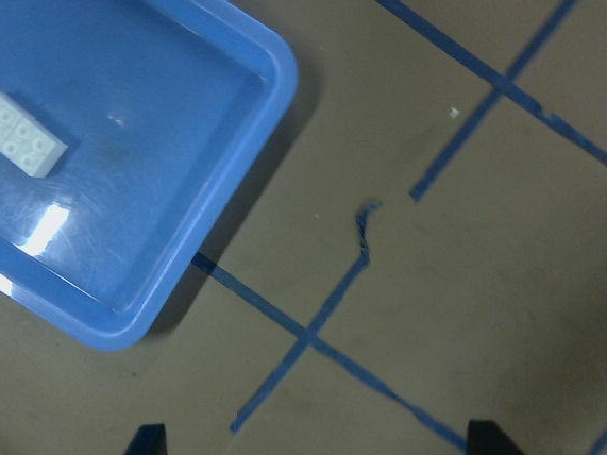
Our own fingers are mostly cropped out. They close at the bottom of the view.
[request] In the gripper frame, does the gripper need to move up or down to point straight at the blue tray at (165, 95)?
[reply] up
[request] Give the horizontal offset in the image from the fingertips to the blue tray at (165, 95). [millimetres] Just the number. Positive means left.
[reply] +99
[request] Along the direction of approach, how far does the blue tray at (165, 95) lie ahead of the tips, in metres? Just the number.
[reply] 0.233
